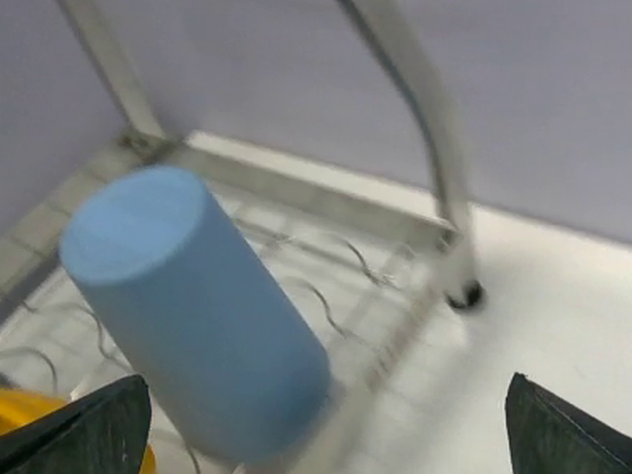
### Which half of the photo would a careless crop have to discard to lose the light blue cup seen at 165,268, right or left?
Left

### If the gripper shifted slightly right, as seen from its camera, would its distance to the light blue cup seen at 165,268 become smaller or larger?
Larger

